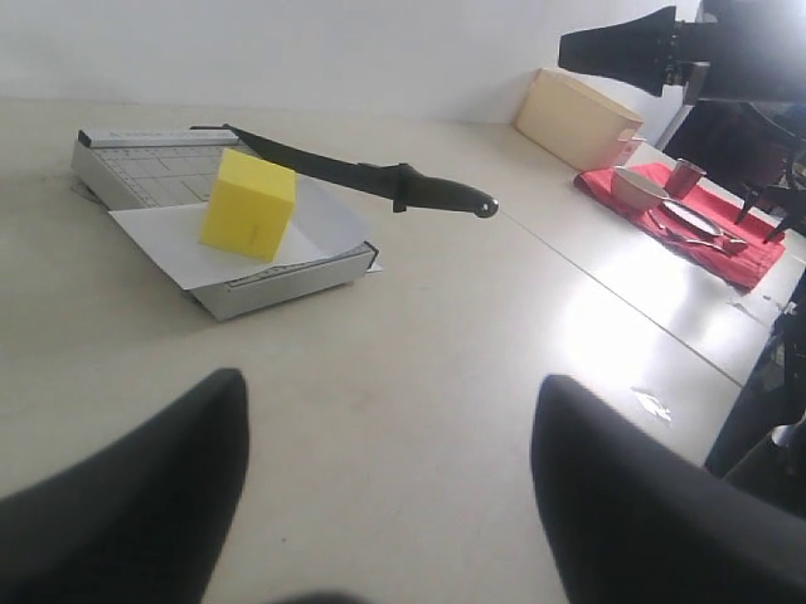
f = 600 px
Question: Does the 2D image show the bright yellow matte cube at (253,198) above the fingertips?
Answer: Yes

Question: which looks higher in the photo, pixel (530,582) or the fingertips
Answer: The fingertips

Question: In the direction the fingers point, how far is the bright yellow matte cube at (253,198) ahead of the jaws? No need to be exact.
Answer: 14 inches

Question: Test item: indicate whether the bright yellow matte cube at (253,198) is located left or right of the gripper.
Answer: Left

